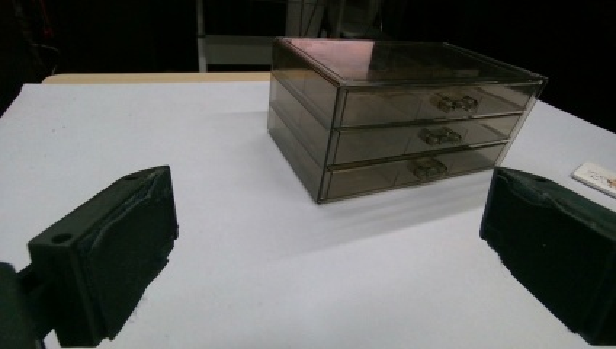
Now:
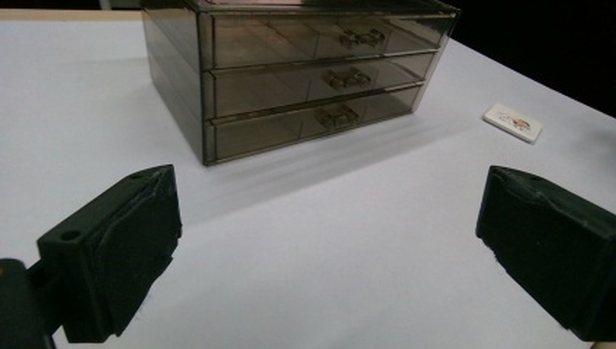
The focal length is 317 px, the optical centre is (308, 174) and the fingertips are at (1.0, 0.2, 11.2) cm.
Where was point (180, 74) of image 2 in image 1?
[302, 128]
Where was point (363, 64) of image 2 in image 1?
[455, 124]
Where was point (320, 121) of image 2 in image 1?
[412, 171]
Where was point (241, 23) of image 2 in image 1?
[365, 94]
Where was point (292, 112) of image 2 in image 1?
[392, 163]
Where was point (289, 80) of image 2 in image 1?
[393, 137]
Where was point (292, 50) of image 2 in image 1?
[398, 113]
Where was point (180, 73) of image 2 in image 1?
[302, 127]
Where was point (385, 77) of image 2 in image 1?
[473, 136]
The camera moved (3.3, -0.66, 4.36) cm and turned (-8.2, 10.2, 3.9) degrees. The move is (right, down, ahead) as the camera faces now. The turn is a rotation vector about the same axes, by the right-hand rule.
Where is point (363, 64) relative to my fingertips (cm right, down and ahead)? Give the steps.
Same point in image 1: (455, 124)
Lens distortion: small
With the camera's turn undone = (455, 124) rotated by (8.2, -10.2, -3.9) degrees = (390, 73)
Shift in x = 390 - 363 = 27 px
Pixels from centre = 390 - 308 = 82 px
Depth = (focal length * move right - pixels from centre * move ahead) / shift = (317 * 3.3 - 82 * 4.36) / 27 = (1046.1 - 357.52) / 27 = 688.58 / 27 = 25.5 cm
Right of the camera = (x - centre x) * depth / focal length = (363 - 308) * 25.5 / 317 = 4.4 cm
Down from the camera = (y - centre y) * depth / focal length = (64 - 174) * 25.5 / 317 = -8.8 cm
From the fingertips = (right, down, depth) - fingertips = (4.4, -8.8, 25.5) - (1.0, 0.2, 11.2) = (3.4, -9.0, 14.3) cm
Between the fingers? no
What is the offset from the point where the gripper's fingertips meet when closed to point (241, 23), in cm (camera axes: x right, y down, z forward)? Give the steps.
Same point in image 1: (365, 94)
Lens distortion: small
With the camera's turn undone = (365, 94) rotated by (8.2, -10.2, -3.9) degrees = (302, 43)
Shift in x = 302 - 241 = 61 px
Pixels from centre = 302 - 308 = -6 px
Depth = (focal length * move right - pixels from centre * move ahead) / shift = (317 * 3.3 - (-6) * 4.36) / 61 = (1046.1 - (-26.16)) / 61 = 1072.26 / 61 = 17.6 cm
Right of the camera = (x - centre x) * depth / focal length = (241 - 308) * 17.6 / 317 = -3.7 cm
Down from the camera = (y - centre y) * depth / focal length = (23 - 174) * 17.6 / 317 = -8.4 cm
From the fingertips = (right, down, depth) - fingertips = (-3.7, -8.4, 17.6) - (1.0, 0.2, 11.2) = (-4.7, -8.6, 6.4) cm
Between the fingers? no
